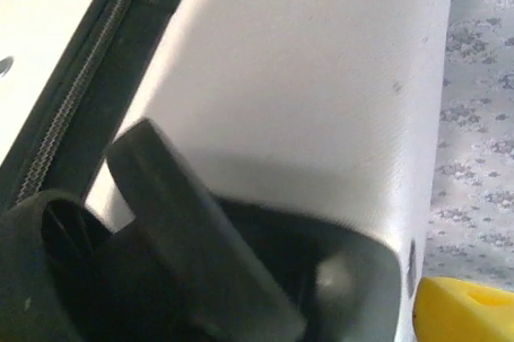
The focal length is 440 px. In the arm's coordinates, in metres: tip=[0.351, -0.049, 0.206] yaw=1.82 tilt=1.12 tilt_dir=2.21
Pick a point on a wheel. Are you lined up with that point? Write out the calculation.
Wheel: at (142, 295)
Going straight down, the gripper lands: left of the image
Offset right in the image: about -0.017 m, ignoring height (the point only appears right of the landing spot because of the viewpoint)
Offset up in the image: about 0.007 m
Image right, in the arm's axes = (cos(yaw), sin(yaw)) = (cos(1.82), sin(1.82)) = (-0.247, 0.969)
Image up, in the arm's axes = (-sin(yaw), cos(yaw)) = (-0.969, -0.247)
Move = offset right * image right + offset up * image up = -0.017 * (-0.247, 0.969) + 0.007 * (-0.969, -0.247) = (-0.003, -0.018) m
New position = tip + move = (0.351, -0.049) + (-0.003, -0.018) = (0.348, -0.067) m
Distance to move = sqrt((-0.003)^2 + (-0.018)^2) = 0.018 m
Lined up (within 0.02 m)? 0.018 < 0.02, so yes
